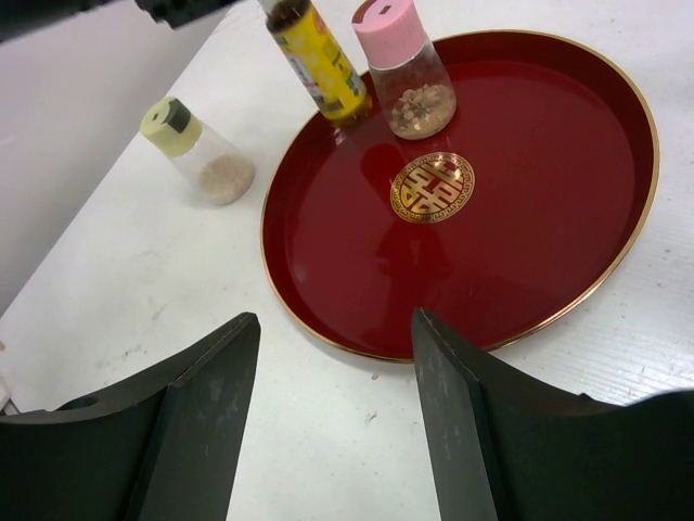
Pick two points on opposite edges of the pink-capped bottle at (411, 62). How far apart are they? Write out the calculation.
Physical size ≈ 5.2 cm
Edges: (372, 77), (437, 54)
Apparent size = √((437 − 372)² + (77 − 54)²) = 69 px
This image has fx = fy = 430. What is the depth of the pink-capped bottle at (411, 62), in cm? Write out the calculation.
Depth = focal length × physical size / apparent size = 430 × 5.2 / 69 = 32.4 cm
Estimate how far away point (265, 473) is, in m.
0.30
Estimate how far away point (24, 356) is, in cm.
50.1
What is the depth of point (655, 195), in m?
0.27
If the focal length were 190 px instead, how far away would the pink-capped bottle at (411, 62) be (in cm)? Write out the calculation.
Depth = focal length × physical size / apparent size = 190 × 5.2 / 69 = 14.3 cm
